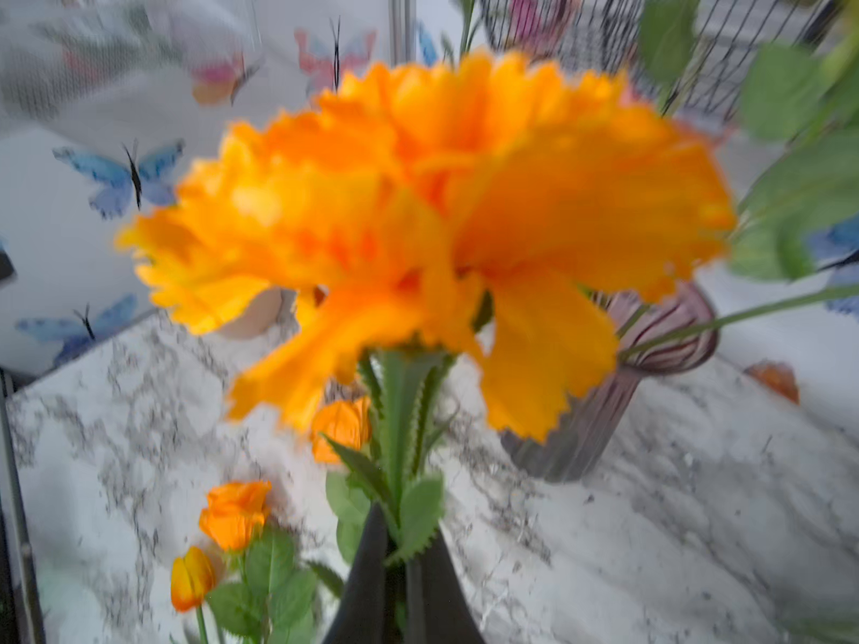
> What's the orange tulip located at (232, 519)'s width?
58 mm
> I'm wondering how far the orange tulip located at (232, 519) is from the purple vase located at (558, 461).
296 mm
> How far from the camera would you say the orange tulip located at (232, 519) is?
322 mm
